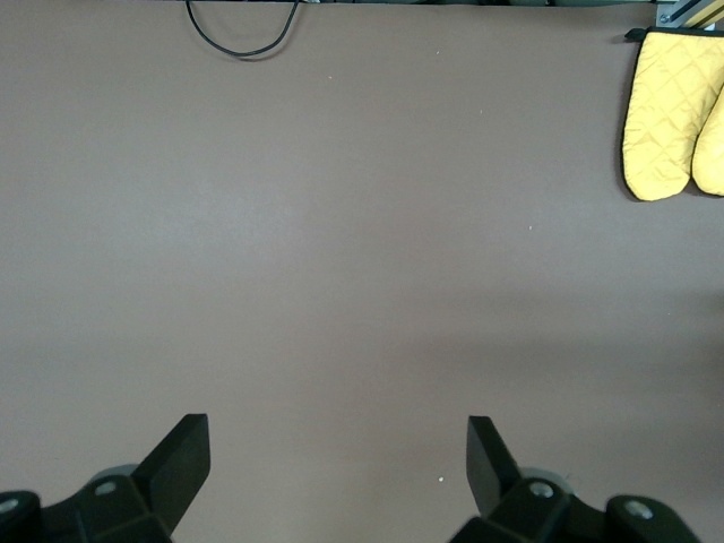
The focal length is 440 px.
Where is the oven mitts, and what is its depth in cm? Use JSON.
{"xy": [677, 112], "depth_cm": 60.9}
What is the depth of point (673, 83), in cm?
60.6
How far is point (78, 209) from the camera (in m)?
0.631
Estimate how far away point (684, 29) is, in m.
0.599
